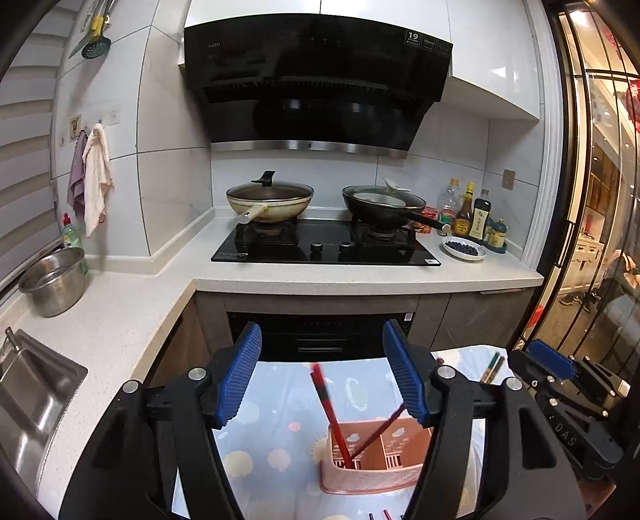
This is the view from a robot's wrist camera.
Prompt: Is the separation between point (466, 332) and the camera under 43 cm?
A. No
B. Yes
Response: A

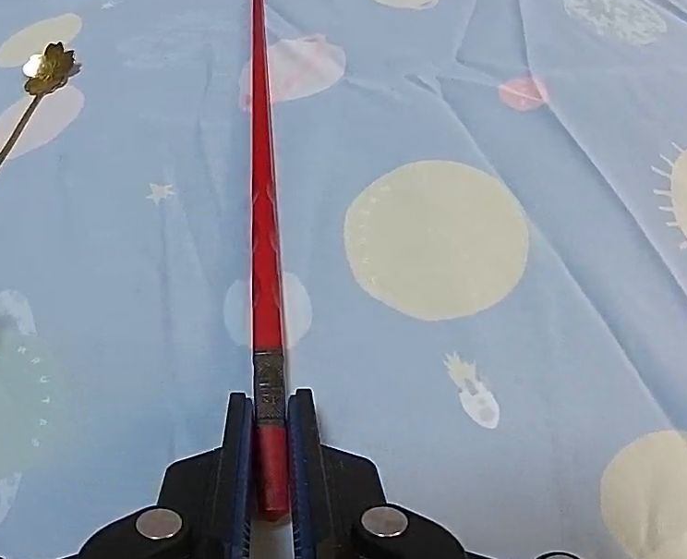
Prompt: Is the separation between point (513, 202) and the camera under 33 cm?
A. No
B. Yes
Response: B

